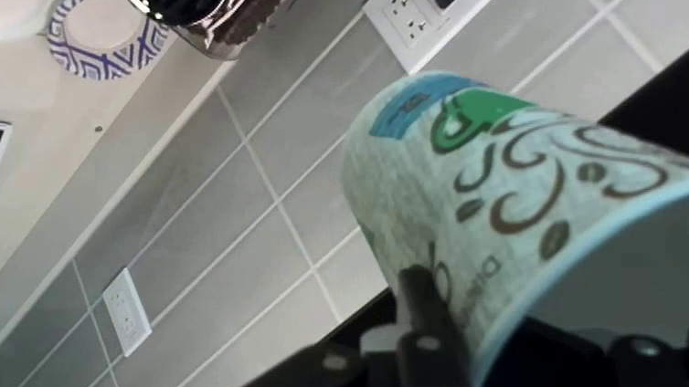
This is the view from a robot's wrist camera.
<question>Depth to the point at x=139, y=189, please.
a) 1901 millimetres
b) 248 millimetres
c) 489 millimetres
d) 964 millimetres</question>
<answer>d</answer>
<question>What's the z-distance of the point at x=335, y=195 from the camera?
a) 210 millimetres
b) 777 millimetres
c) 404 millimetres</question>
<answer>b</answer>
<question>What distance separates the point at x=131, y=203 from the camera?
a) 971 millimetres
b) 446 millimetres</question>
<answer>a</answer>
<question>So how far away from us is the point at x=272, y=107 in this picture?
a) 844 millimetres
b) 1701 millimetres</question>
<answer>a</answer>
<question>I wonder if the point at x=351, y=47 is further away from the camera than the point at x=129, y=289.
a) No
b) Yes</question>
<answer>a</answer>
<question>Work out how far the point at x=139, y=189 is from the point at x=351, y=47.
a) 387 millimetres
b) 822 millimetres
c) 1747 millimetres</question>
<answer>a</answer>
<question>Give me the range from the camera to the point at x=143, y=339.
a) 1899 millimetres
b) 929 millimetres
c) 3880 millimetres
d) 7928 millimetres</question>
<answer>b</answer>
<question>How far is the point at x=335, y=195 away from the point at x=131, y=203?
a) 359 millimetres
b) 654 millimetres</question>
<answer>a</answer>
